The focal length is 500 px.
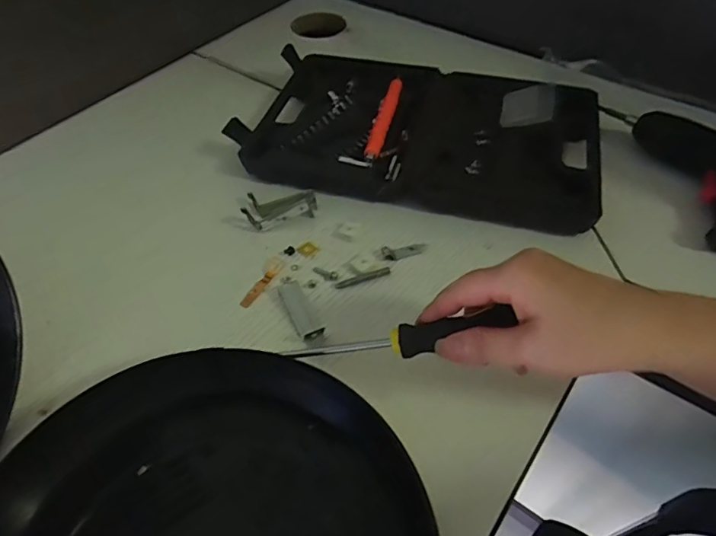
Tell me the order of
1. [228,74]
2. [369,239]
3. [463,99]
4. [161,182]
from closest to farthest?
[369,239]
[161,182]
[463,99]
[228,74]

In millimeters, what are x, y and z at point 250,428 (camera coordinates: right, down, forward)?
(-68, 103, 320)

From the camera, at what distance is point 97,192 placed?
470mm

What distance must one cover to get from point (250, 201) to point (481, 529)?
0.334 metres

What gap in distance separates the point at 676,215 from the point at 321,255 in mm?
320

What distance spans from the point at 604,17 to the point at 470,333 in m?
0.683

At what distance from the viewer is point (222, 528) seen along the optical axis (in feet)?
0.956

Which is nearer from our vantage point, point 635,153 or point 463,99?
point 635,153

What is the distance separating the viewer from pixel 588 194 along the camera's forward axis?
43.8 centimetres

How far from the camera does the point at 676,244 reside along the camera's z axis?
44.1 cm

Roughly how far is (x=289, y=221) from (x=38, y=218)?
0.707 feet

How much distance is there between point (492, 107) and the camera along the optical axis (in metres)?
0.553

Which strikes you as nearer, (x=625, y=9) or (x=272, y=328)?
(x=272, y=328)

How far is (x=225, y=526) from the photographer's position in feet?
0.958

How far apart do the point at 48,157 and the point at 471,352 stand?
0.467 metres

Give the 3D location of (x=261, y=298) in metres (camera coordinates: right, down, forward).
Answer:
(-0.079, 0.025, 0.412)

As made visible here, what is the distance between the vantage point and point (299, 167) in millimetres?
493

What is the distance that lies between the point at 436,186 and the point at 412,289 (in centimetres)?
10.6

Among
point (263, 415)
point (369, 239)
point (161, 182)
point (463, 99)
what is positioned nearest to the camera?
point (263, 415)

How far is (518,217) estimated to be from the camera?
46.2 centimetres

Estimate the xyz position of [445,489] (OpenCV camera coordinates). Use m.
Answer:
(0.056, 0.140, 0.316)

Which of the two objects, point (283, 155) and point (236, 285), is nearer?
point (236, 285)

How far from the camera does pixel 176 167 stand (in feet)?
1.663
